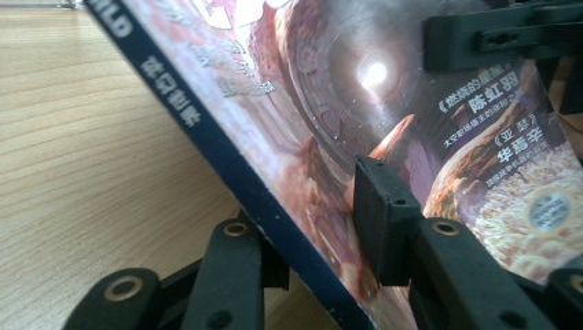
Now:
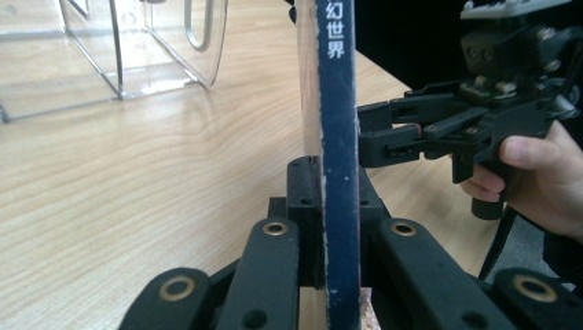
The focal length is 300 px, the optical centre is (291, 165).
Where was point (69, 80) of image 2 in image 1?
out of view
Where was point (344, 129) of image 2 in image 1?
moved
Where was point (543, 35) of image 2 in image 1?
out of view
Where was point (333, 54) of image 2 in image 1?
moved
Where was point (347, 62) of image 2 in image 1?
moved
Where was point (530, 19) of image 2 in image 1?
out of view
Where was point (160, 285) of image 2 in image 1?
on the gripper
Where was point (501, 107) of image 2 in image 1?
out of view
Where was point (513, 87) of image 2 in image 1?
out of view
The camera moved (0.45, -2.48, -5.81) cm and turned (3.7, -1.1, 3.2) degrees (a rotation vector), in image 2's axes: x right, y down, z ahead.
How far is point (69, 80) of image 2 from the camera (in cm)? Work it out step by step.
Same point in image 1: out of view, so can't triangulate
Depth by eye ≈ 26.1 cm
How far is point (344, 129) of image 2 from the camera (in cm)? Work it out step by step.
Same point in image 1: it moved, so can't triangulate
Depth by eye ≈ 6.3 cm
